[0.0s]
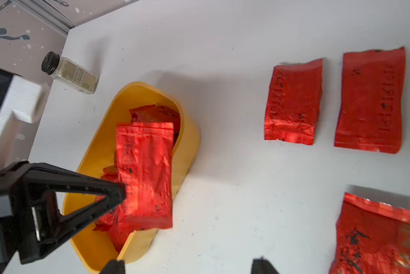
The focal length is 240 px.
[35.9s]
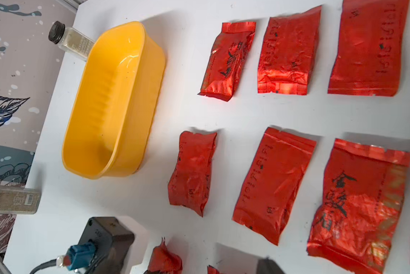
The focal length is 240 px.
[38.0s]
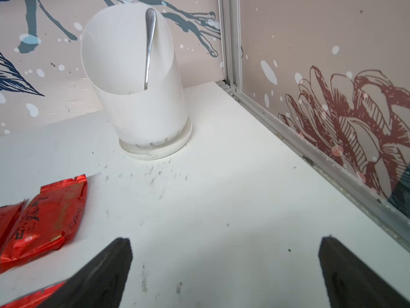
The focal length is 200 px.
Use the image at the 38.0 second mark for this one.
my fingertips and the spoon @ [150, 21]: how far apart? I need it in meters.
About 0.289 m.

